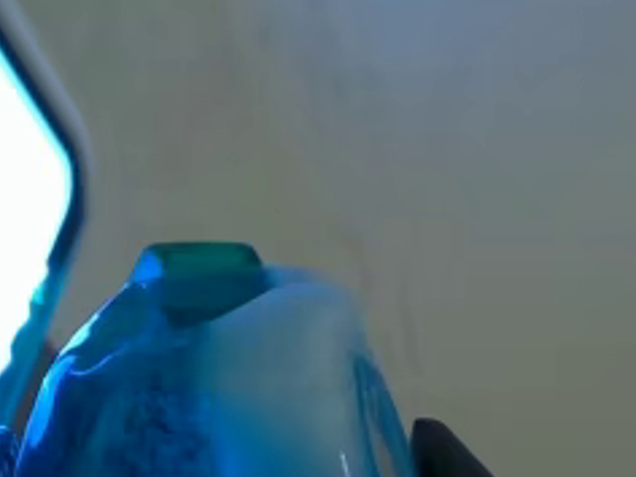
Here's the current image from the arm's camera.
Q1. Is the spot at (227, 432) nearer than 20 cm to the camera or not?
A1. Yes.

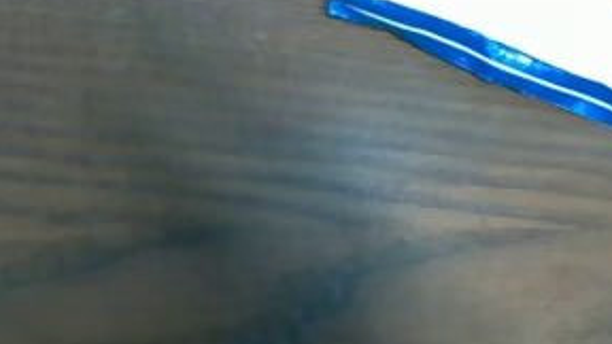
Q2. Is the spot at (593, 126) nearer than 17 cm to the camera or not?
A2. No.

